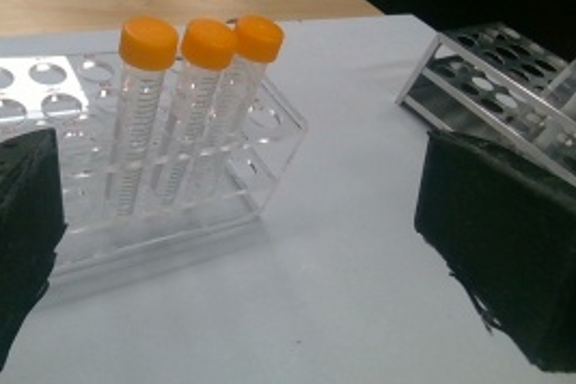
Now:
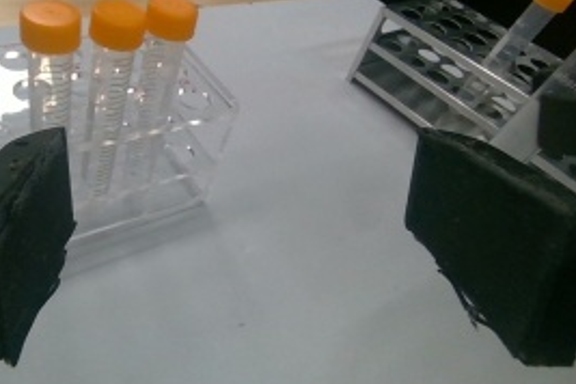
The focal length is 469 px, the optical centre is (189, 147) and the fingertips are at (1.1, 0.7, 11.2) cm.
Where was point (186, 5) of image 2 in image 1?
[273, 28]
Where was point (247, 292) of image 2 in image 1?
[303, 309]
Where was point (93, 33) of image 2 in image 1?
[186, 52]
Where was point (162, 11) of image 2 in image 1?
[251, 34]
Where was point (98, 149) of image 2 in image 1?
[171, 162]
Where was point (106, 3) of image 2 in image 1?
[200, 23]
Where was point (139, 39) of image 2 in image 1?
[228, 60]
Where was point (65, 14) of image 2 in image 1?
[164, 32]
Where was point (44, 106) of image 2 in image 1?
[131, 118]
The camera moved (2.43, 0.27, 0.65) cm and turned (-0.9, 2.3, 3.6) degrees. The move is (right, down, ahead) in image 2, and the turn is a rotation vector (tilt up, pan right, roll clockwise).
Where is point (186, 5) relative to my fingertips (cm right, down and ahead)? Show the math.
Same point in image 1: (273, 28)
Lens distortion: small
Corrected for the turn = (273, 28) rotated by (0.9, -2.3, -3.6) degrees = (246, 16)
Disparity in x = 246 - 186 = 60 px
Pixels from centre = 246 - 189 = 57 px
Depth = (focal length * move right - pixels from centre * move ahead) / disparity = (469 * 2.43 - 57 * 0.65) / 60 = (1139.67 - 37.05) / 60 = 1102.62 / 60 = 18.4 cm
Right of the camera = (x - centre x) * depth / focal length = (186 - 189) * 18.4 / 469 = -0.1 cm
Down from the camera = (y - centre y) * depth / focal length = (5 - 147) * 18.4 / 469 = -5.6 cm
From the fingertips = (right, down, depth) - fingertips = (-0.1, -5.6, 18.4) - (1.1, 0.7, 11.2) = (-1.2, -6.3, 7.2) cm
Would the fingertips close on that exact spot? no
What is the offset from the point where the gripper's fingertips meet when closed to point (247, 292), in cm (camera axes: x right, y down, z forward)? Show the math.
Same point in image 1: (303, 309)
Lens distortion: small
Corrected for the turn = (303, 309) rotated by (0.9, -2.3, -3.6) degrees = (292, 293)
Disparity in x = 292 - 247 = 45 px
Pixels from centre = 292 - 189 = 103 px
Depth = (focal length * move right - pixels from centre * move ahead) / disparity = (469 * 2.43 - 103 * 0.65) / 45 = (1139.67 - 66.95) / 45 = 1072.72 / 45 = 23.8 cm
Right of the camera = (x - centre x) * depth / focal length = (247 - 189) * 23.8 / 469 = 2.9 cm
Down from the camera = (y - centre y) * depth / focal length = (292 - 147) * 23.8 / 469 = 7.4 cm
From the fingertips = (right, down, depth) - fingertips = (2.9, 7.4, 23.8) - (1.1, 0.7, 11.2) = (1.8, 6.7, 12.6) cm
Would the fingertips close on that exact spot? no
